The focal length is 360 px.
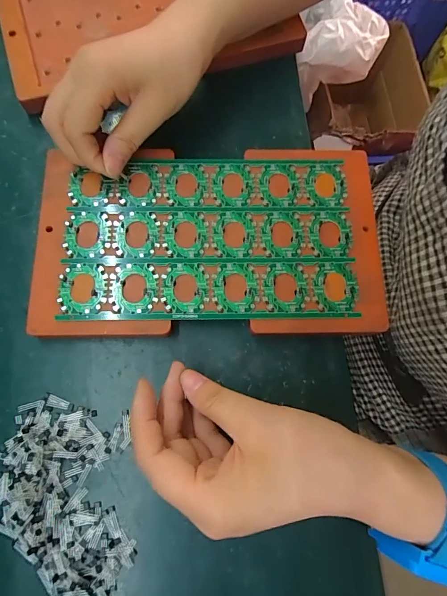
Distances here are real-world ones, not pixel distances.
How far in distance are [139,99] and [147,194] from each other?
6.1cm

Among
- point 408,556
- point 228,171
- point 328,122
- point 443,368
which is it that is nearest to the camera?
point 408,556

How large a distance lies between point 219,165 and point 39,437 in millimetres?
223

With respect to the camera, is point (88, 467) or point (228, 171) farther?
point (228, 171)

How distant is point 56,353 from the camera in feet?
0.80

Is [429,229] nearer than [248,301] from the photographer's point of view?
Yes

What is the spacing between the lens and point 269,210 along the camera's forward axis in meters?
0.26

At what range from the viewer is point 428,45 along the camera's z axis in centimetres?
100.3

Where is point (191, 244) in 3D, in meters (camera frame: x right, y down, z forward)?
(-0.023, -0.038, 0.252)

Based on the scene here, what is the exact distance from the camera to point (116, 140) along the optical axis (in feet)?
0.79

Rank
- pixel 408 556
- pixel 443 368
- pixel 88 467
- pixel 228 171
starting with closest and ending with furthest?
1. pixel 408 556
2. pixel 443 368
3. pixel 88 467
4. pixel 228 171

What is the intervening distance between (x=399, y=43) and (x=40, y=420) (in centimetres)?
125.8

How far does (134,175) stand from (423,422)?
0.30 m

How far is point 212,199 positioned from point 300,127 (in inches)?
4.12

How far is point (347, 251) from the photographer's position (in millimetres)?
252

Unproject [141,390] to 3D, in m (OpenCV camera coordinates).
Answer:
(-0.043, 0.048, 0.186)

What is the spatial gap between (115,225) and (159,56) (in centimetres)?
11.0

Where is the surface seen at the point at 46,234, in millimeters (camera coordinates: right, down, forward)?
(-124, -44, 249)

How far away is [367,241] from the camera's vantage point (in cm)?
25.7

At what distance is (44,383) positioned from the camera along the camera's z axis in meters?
0.24

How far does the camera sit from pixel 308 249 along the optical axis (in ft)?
0.83

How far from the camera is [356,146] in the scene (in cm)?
80.6

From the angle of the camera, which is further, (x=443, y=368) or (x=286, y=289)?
(x=286, y=289)
